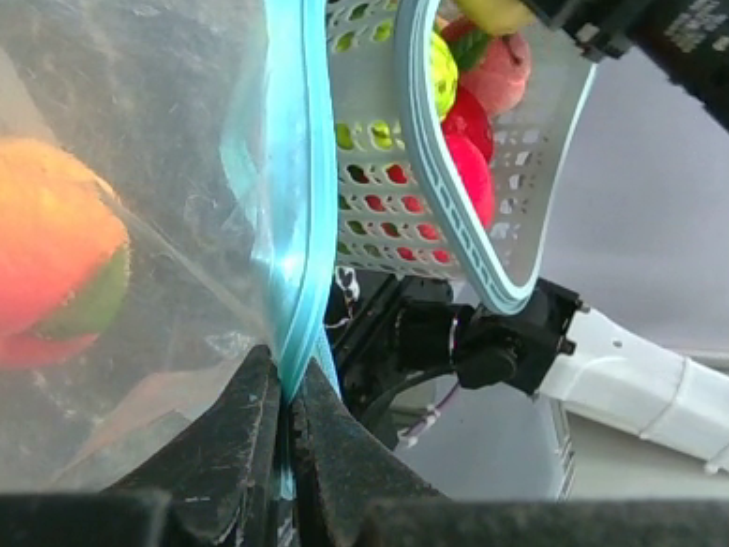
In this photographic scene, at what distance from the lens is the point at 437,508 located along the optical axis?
34 mm

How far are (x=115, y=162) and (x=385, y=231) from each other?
24.2 cm

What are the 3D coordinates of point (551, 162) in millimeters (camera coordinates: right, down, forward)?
(125, -75, 506)

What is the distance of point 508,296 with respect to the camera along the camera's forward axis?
1.346ft

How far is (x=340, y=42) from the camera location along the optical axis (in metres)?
0.366

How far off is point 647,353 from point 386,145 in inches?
12.07

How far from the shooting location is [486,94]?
50.6 cm

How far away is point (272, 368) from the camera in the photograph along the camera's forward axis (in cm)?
12.9

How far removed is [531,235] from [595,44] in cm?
12.1

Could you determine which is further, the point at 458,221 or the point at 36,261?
the point at 458,221

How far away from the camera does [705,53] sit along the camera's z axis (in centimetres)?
39.0

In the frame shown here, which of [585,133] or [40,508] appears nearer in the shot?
[40,508]

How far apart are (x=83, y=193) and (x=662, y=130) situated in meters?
0.698

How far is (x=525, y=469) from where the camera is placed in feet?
3.222

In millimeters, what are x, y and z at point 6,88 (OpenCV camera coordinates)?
(-91, -47, 179)

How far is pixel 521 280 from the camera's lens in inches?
17.36

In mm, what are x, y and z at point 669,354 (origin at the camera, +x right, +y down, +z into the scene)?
(223, 60, 561)

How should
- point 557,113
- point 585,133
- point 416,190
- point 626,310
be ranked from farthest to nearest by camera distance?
point 626,310
point 585,133
point 557,113
point 416,190

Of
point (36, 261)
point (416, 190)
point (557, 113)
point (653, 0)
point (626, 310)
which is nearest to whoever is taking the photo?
point (36, 261)

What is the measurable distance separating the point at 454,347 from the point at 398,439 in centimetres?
12.2

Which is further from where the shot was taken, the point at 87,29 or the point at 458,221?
the point at 458,221

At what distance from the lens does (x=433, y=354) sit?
0.619 m

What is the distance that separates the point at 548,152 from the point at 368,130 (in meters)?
0.202
